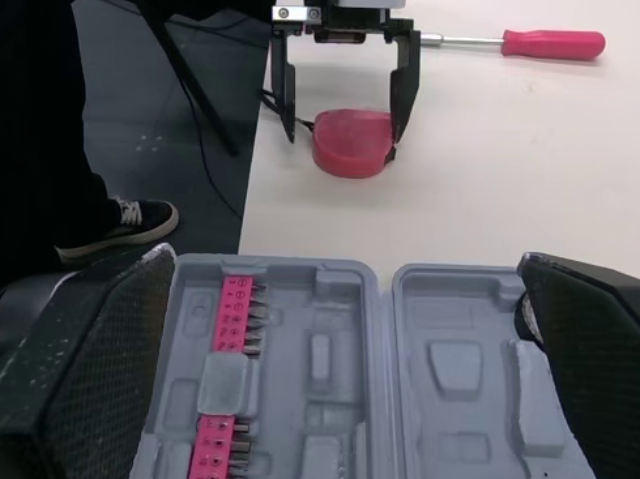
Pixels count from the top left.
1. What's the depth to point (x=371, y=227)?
about 33.0 cm
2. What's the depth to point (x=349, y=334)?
about 27.4 cm
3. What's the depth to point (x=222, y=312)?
about 27.3 cm
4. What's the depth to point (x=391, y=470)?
about 22.8 cm
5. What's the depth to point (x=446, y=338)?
about 27.4 cm
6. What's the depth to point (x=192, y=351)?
about 26.8 cm
